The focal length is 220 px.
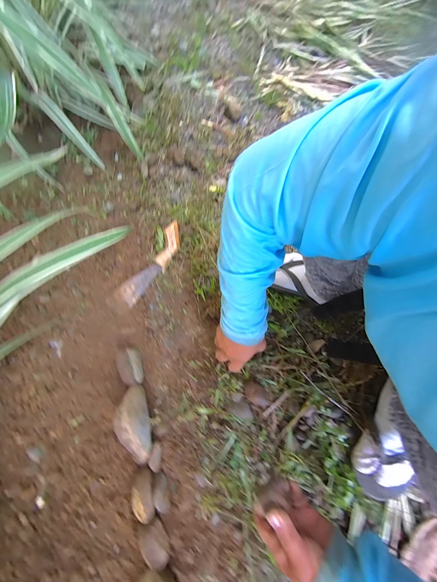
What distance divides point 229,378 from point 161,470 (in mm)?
221

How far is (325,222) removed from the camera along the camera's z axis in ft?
0.605

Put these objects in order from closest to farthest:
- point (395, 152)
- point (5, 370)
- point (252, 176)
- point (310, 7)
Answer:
point (395, 152)
point (252, 176)
point (5, 370)
point (310, 7)

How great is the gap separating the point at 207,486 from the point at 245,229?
481mm

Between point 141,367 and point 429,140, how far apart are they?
54.3 cm

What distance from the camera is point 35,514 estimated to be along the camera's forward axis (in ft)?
1.348

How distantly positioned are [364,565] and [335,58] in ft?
4.358

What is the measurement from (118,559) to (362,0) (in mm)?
2072

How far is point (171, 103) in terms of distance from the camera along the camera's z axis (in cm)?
75.0

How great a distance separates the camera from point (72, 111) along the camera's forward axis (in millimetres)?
717

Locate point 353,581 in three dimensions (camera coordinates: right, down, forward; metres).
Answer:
(0.145, 0.311, 0.237)

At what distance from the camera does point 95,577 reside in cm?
38.5

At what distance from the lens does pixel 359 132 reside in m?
0.134

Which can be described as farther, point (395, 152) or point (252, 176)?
point (252, 176)

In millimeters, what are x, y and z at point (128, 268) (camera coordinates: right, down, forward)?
(-246, -62, 603)

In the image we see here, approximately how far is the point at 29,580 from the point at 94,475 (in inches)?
7.33

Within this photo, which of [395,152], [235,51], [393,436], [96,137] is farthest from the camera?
[235,51]

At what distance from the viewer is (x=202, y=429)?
1.493 ft

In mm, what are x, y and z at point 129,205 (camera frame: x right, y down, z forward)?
(-261, -250, 648)

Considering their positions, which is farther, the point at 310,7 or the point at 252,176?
the point at 310,7

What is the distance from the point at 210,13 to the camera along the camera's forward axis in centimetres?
95.3

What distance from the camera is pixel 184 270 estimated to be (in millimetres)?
575
